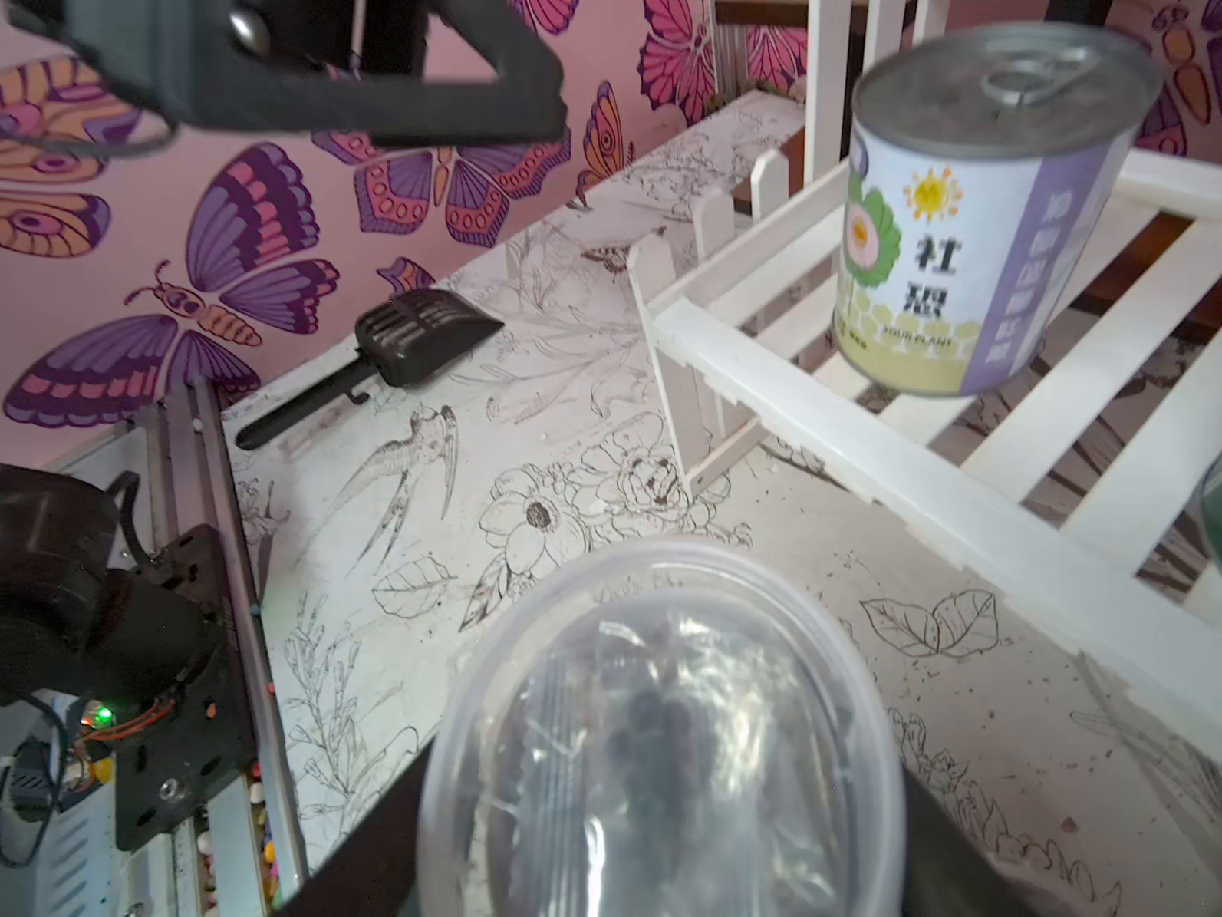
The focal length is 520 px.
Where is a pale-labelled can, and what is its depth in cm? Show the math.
Location: (996, 120)
Endpoints: (852, 139), (1081, 249)
Size in pixels = √((1081 - 852)² + (249 - 139)²) = 254 px
True size ≈ 7.2 cm
Depth = focal length · true size / size in pixels = 520 · 7.2 / 254 = 14.7 cm
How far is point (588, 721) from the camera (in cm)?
8.4
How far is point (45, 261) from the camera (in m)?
0.432
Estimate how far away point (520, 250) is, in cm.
56.1
